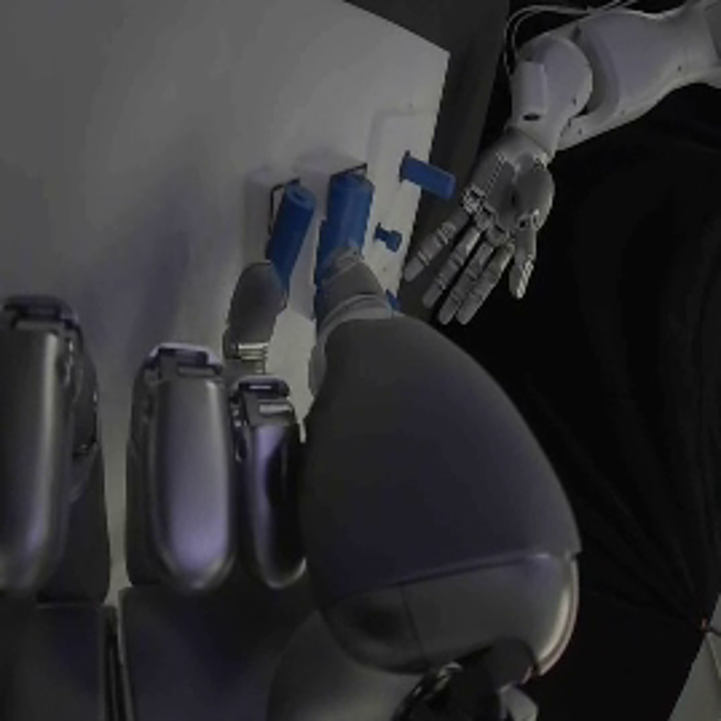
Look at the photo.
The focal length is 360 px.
In this picture, how far from the camera is the point at (521, 164)?

~13.4 in

Which is more close to camera, the point at (317, 116) or the point at (108, 154)?

the point at (108, 154)

Work out how far the point at (422, 20) is from the camera's viewpoint.

~8.1 in

Find the distance between the point at (76, 264) and the camera.

~2.9 in

Depth of the point at (103, 12) from the viewer?

~2.1 in

How far is it from the point at (317, 116) over to the point at (108, 154)?

~3.9 in

Estimate the real-world distance between the point at (76, 264) and the point at (103, 12).

~2.1 in

Report the depth value at the point at (170, 57).

~3.0 in

